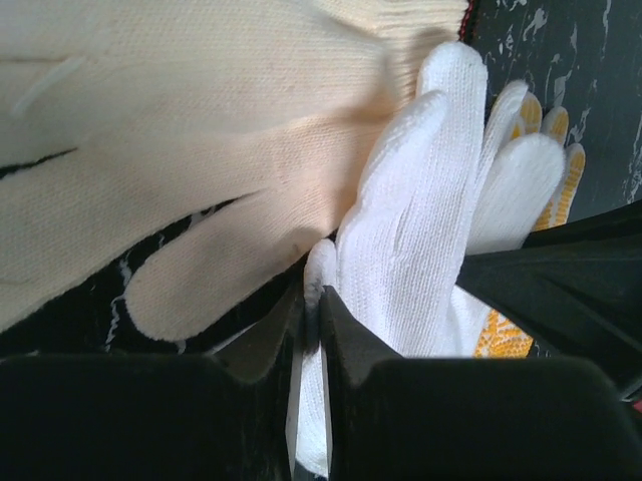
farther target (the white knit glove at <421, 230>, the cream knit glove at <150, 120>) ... white knit glove
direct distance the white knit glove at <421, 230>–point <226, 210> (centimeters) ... 8.1
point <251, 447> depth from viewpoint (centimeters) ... 5.3
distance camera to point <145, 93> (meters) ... 0.092
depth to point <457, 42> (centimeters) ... 14.2
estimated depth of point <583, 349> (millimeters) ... 164
